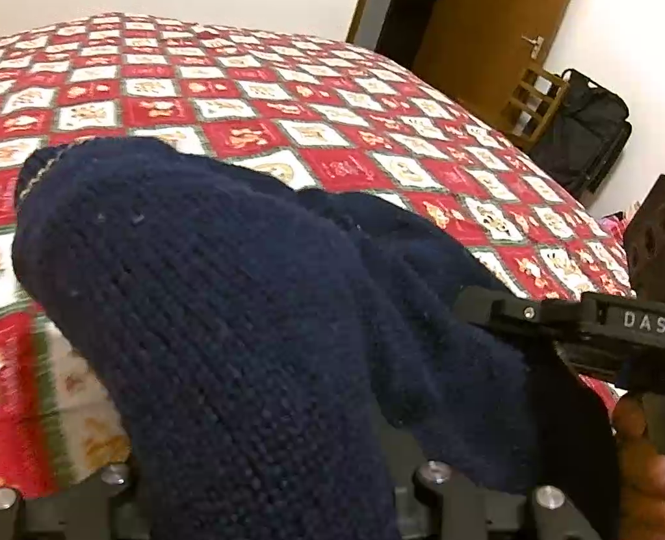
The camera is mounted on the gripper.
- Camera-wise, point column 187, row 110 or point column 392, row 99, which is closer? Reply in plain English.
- Point column 187, row 110 is closer to the camera.
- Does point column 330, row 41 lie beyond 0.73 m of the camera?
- yes
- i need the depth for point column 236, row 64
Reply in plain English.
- Roughly 0.718 m.
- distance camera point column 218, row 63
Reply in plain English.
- 0.703 m, roughly.
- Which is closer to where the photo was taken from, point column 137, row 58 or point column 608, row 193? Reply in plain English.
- Point column 137, row 58 is closest.
